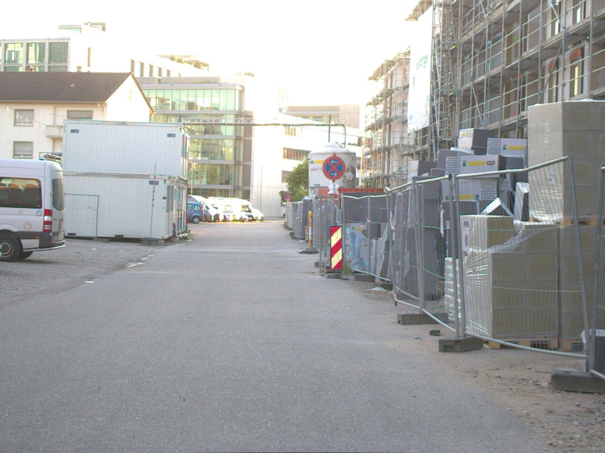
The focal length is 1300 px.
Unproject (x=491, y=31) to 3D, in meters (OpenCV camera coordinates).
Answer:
(7.54, -7.75, 51.78)

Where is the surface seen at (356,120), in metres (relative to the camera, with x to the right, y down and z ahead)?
(3.07, -6.07, 74.52)

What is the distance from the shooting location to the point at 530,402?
1074 centimetres

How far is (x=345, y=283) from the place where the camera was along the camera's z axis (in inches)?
1083

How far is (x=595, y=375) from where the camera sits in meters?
11.4

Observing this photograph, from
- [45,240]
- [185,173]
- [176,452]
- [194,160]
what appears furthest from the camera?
[194,160]

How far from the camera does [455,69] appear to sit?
2286 inches

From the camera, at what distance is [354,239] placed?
34.3 metres

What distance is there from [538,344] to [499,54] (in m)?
35.1

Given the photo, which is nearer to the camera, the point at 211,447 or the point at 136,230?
the point at 211,447

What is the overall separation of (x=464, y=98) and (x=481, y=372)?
49.3 m

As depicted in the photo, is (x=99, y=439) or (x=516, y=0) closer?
(x=99, y=439)

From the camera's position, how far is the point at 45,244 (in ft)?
108

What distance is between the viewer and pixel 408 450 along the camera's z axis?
852 centimetres

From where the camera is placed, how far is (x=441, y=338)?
16.1 metres

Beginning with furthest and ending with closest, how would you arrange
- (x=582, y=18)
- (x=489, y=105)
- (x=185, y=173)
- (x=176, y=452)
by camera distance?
(x=185, y=173)
(x=489, y=105)
(x=582, y=18)
(x=176, y=452)

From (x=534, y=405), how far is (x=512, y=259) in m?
4.35

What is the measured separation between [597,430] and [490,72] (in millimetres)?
46605

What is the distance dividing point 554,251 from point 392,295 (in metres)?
9.07

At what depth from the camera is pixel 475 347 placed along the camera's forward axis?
14535 mm

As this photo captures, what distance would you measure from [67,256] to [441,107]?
33321mm

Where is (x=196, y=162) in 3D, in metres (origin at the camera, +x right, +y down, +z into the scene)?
(-5.62, -3.38, 68.55)

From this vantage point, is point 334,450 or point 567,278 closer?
point 334,450
